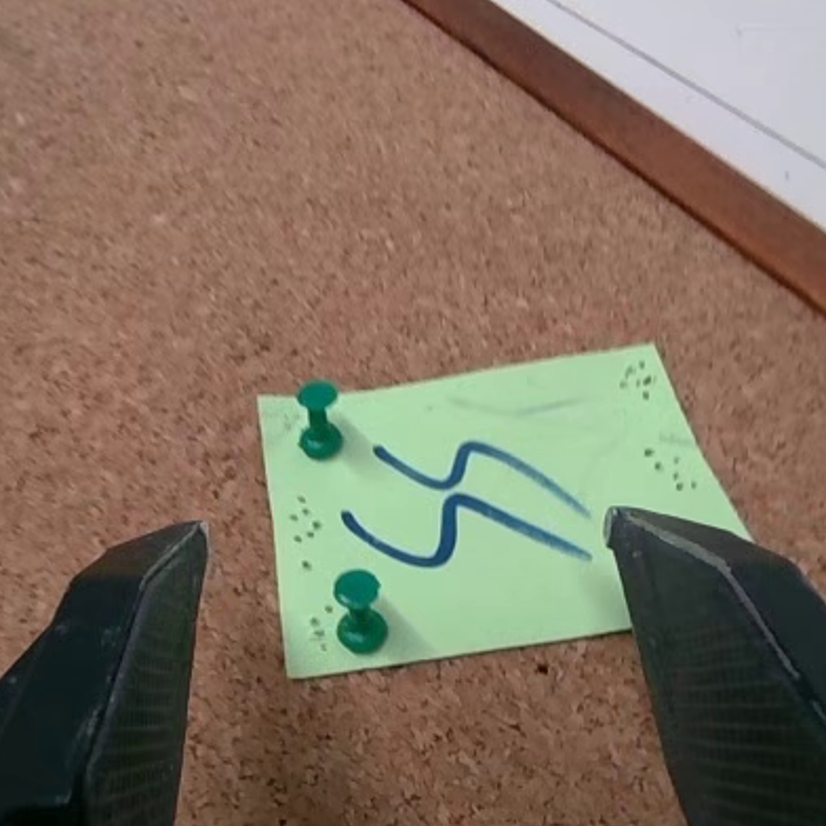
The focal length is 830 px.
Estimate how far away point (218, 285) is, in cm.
16.6
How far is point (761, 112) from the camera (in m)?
0.217
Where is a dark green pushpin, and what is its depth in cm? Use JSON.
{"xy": [363, 631], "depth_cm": 12.5}
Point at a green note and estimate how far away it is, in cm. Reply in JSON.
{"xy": [489, 557], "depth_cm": 13.4}
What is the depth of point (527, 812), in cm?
11.3
